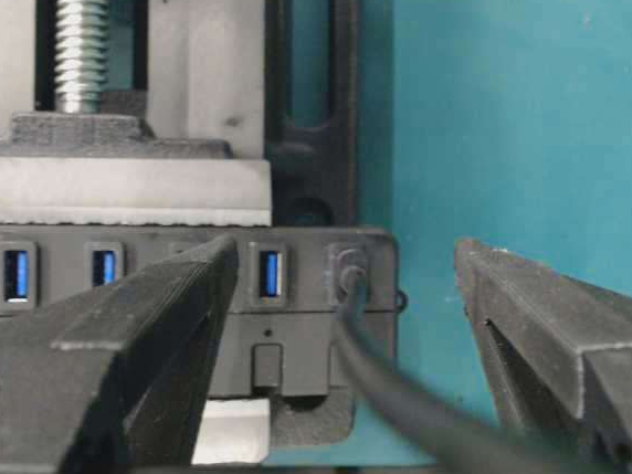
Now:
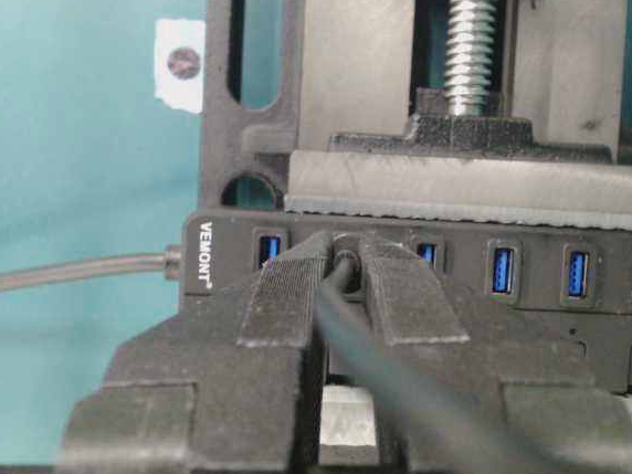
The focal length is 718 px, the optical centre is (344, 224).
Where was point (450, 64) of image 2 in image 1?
[60, 59]
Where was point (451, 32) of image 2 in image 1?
[59, 25]
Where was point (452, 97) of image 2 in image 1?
[63, 94]
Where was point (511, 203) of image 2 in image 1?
[113, 203]
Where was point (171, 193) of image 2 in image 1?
out of view
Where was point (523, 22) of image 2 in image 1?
[155, 17]
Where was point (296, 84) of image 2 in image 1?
out of view
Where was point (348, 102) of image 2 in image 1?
out of view
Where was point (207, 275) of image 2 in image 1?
out of view
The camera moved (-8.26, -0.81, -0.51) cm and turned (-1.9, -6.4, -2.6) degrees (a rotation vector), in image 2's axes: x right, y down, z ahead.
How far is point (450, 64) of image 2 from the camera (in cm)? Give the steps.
In image 1: (60, 59)
Lens distortion: small
Corrected for the turn = (60, 59) rotated by (1.9, 6.4, 2.6) degrees = (155, 30)
Disparity in x = 155 - 450 = -295 px
Pixels from centre = 155 - 344 = -189 px
Depth = (focal length * move right - pixels from centre * move ahead) / disparity = (718 * (-8.26) - (-189) * (-0.51)) / (-295) = (-5930.68 - 96.39) / (-295) = -6027.07 / (-295) = 20.4 cm
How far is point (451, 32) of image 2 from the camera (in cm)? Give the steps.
In image 1: (59, 25)
Lens distortion: small
Corrected for the turn = (59, 25) rotated by (1.9, 6.4, 2.6) degrees = (155, -4)
Disparity in x = 155 - 451 = -296 px
Pixels from centre = 155 - 344 = -189 px
Depth = (focal length * move right - pixels from centre * move ahead) / disparity = (718 * (-8.26) - (-189) * (-0.51)) / (-296) = (-5930.68 - 96.39) / (-296) = -6027.07 / (-296) = 20.4 cm
